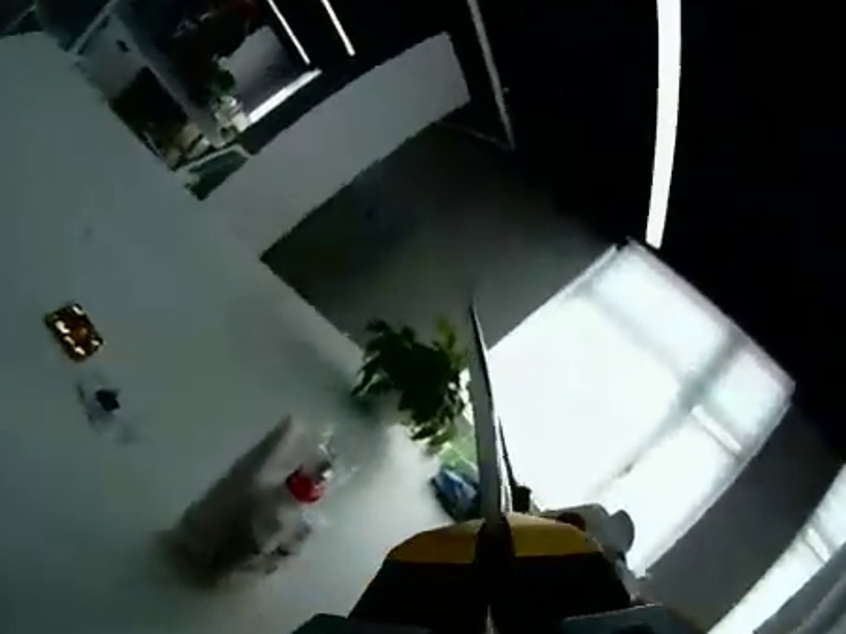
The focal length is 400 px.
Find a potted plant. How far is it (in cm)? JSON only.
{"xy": [417, 372], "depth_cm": 107.7}
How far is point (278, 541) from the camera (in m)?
0.24
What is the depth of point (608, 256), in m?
2.92
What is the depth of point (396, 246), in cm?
326.8
